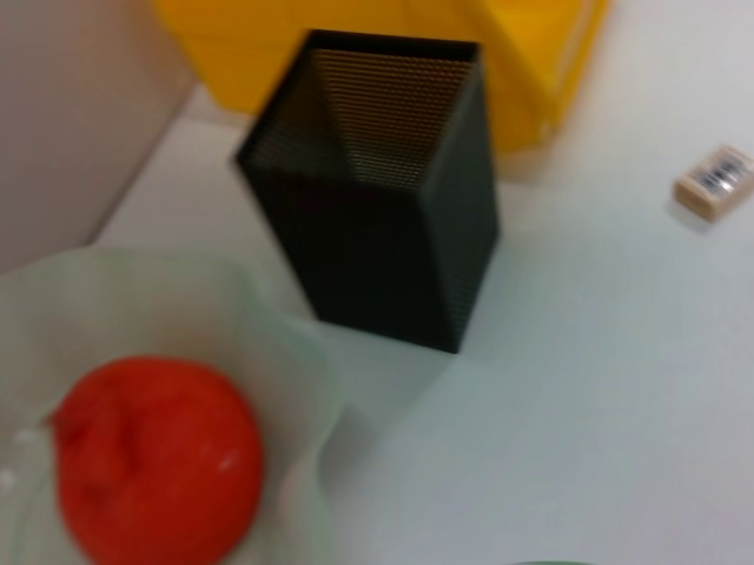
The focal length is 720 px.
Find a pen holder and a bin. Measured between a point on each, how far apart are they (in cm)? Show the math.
Pen holder: at (377, 199), depth ≈ 24.6 cm
Bin: at (385, 41), depth ≈ 28.6 cm
Difference in the image plane ≈ 6.7 cm
Depth difference = 28.6 - 24.6 = 4.0 cm
Total distance = √(difference in the image plane² + depth difference²) = √(6.7² + 4.0²) = 7.8 cm
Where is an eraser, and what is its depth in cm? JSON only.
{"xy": [715, 184], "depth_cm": 33.5}
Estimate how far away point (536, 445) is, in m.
0.290
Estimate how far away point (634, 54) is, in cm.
41.2
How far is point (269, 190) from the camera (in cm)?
26.6
